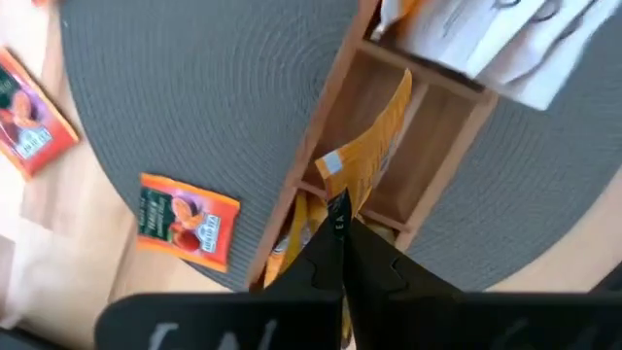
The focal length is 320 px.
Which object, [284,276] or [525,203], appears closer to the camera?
[284,276]

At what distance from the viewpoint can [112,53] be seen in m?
0.211

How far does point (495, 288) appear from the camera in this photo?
0.238 m

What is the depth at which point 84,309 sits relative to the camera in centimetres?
29.2

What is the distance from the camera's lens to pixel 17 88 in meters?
0.226

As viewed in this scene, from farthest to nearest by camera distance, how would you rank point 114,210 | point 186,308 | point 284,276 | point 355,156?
point 114,210, point 355,156, point 284,276, point 186,308

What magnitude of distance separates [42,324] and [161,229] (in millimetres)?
186

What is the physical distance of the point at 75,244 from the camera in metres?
0.268

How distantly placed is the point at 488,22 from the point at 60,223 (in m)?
0.330

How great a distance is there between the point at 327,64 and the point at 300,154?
2.66 inches

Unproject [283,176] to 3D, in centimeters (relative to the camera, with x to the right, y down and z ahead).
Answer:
(-2.2, -0.1, 22.6)

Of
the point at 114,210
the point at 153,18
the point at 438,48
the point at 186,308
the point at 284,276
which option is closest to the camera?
the point at 186,308

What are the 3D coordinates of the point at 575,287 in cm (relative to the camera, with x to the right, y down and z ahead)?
(19.5, 8.1, 23.1)

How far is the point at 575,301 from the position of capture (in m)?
0.035

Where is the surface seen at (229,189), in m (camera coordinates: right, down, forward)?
(-0.062, 0.008, 0.234)

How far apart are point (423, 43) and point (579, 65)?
0.371ft

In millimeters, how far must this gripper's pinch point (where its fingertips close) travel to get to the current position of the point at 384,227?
74

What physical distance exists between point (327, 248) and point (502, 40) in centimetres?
10.4

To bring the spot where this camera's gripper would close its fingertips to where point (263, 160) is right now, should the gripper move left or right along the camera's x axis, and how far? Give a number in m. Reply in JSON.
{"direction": "left", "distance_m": 0.045}

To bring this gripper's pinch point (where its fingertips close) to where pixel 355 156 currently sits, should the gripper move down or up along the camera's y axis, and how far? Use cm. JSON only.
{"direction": "up", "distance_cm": 2.6}

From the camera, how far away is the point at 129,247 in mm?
263

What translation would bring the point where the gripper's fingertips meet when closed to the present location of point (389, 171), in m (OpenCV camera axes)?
(0.040, -0.023, 0.098)

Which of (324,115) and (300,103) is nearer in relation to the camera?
(324,115)

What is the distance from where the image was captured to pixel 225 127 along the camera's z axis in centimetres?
21.9

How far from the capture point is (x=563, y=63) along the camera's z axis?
0.114 metres

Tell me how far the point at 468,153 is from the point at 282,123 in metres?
0.126

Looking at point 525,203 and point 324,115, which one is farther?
point 525,203
